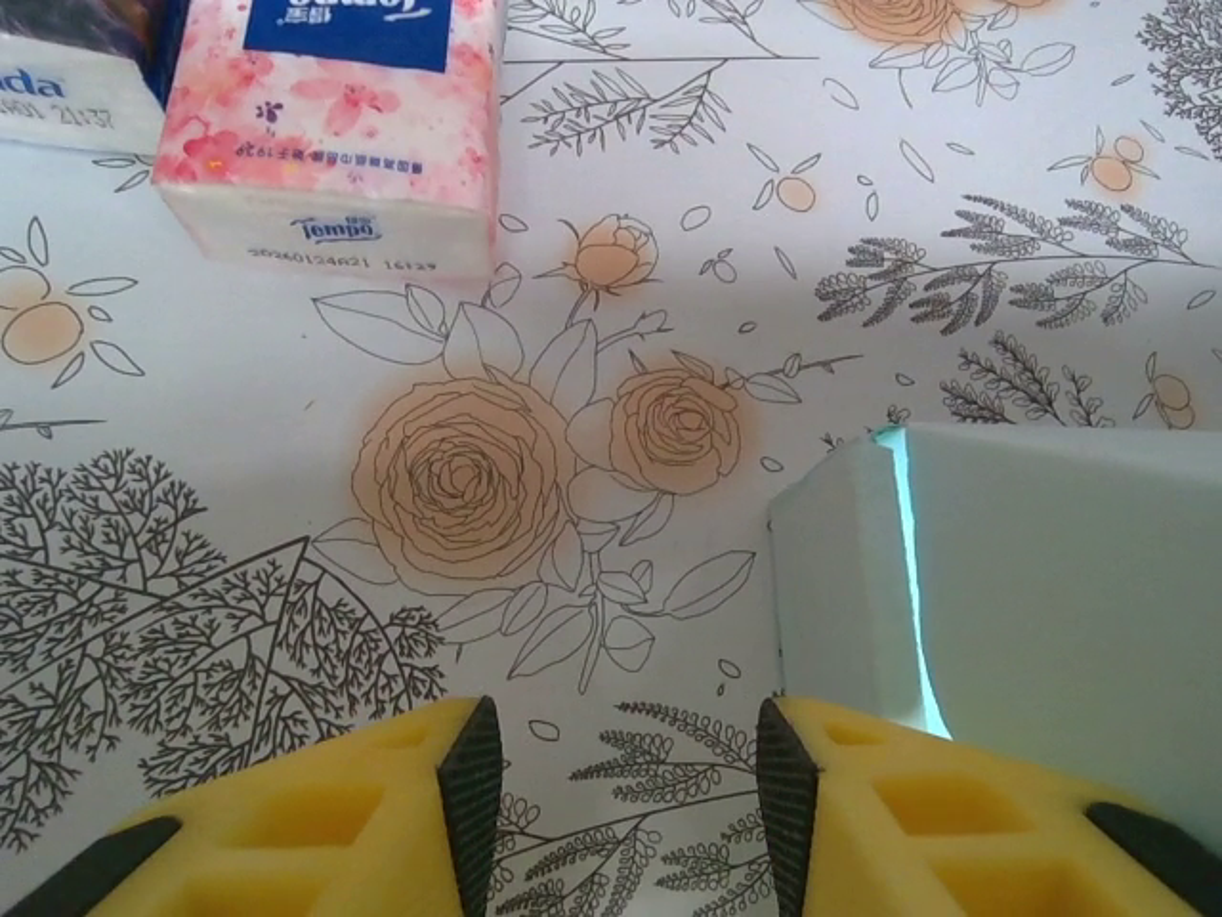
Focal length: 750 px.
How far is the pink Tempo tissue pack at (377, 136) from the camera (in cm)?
11.8
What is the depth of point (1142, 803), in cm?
6.3
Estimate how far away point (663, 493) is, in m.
0.142
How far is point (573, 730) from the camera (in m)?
0.127
